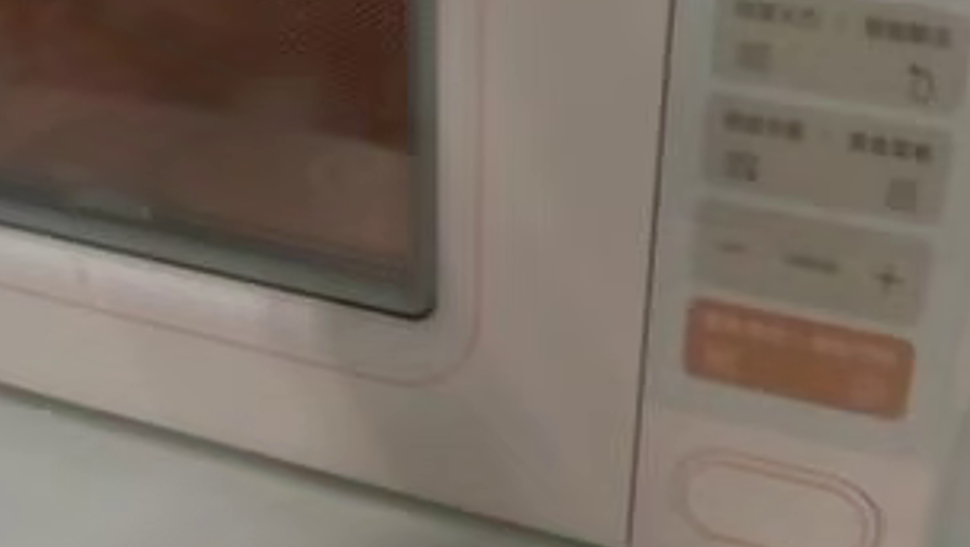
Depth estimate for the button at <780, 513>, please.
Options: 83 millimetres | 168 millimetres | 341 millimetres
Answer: 341 millimetres
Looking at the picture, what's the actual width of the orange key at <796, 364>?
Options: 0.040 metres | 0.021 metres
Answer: 0.021 metres
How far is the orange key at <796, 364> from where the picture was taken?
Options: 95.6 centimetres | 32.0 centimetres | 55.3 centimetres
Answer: 32.0 centimetres
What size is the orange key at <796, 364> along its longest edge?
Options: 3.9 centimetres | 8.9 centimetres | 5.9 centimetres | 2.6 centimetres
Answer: 5.9 centimetres
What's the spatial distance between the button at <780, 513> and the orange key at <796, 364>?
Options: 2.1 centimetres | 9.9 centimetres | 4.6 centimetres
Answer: 4.6 centimetres
